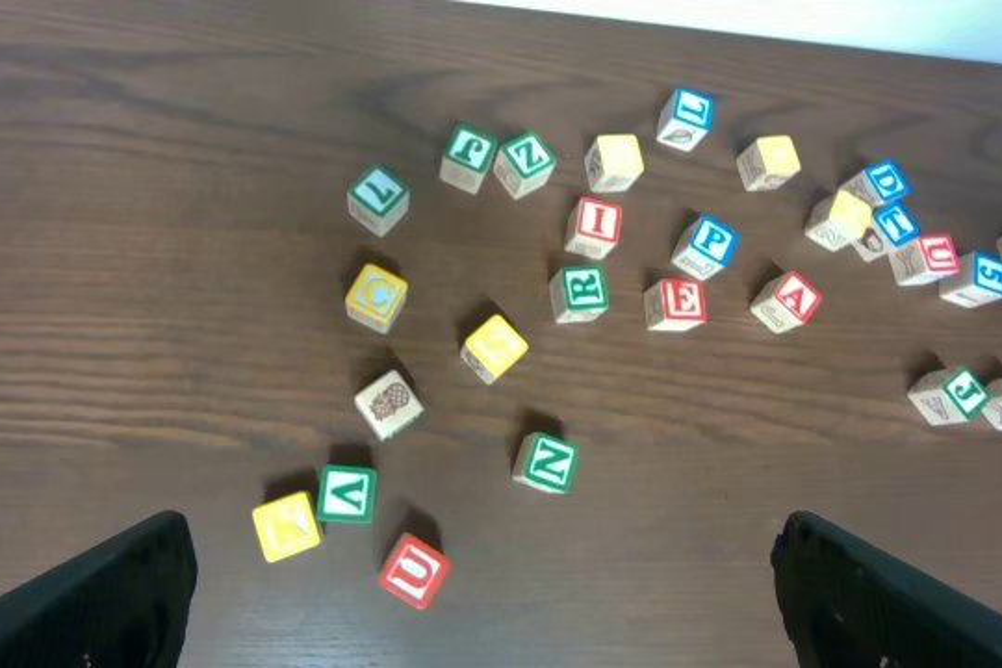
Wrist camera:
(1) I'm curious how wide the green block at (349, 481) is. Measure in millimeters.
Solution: 30
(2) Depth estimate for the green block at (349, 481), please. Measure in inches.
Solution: 13.6
